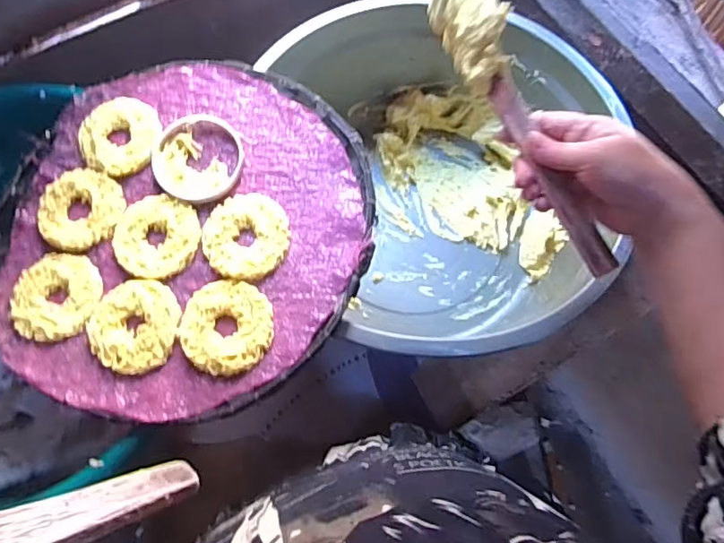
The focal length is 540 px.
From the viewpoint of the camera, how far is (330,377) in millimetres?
637

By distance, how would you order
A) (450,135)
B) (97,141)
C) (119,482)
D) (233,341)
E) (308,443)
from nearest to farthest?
(119,482) → (233,341) → (97,141) → (308,443) → (450,135)

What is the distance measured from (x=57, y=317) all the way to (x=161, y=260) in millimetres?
102

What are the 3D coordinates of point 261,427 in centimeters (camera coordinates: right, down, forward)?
(-11.5, 17.6, 62.0)

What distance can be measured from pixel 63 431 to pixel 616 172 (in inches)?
21.55

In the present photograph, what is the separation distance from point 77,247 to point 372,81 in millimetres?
427

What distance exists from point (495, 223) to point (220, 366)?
401 mm

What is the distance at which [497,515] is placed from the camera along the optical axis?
0.297 m

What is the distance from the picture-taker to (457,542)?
287 millimetres

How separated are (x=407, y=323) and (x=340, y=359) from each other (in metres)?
0.090

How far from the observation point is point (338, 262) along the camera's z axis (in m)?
0.480

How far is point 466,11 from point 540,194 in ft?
0.489

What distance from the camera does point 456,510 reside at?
0.998 ft

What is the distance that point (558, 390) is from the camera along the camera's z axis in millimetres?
1322

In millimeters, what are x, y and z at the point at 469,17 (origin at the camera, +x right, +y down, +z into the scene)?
(80, -190, 400)

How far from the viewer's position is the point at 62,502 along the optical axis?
28.0 cm

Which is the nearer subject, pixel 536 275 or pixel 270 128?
pixel 270 128

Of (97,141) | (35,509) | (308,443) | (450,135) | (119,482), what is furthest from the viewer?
(450,135)

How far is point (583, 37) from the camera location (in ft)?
2.052

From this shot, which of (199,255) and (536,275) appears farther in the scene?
(536,275)

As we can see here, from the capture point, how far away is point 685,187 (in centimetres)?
36.0

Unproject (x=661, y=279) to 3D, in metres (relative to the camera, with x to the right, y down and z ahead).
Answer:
(0.206, 0.005, 0.383)

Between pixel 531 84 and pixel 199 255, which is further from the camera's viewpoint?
pixel 531 84
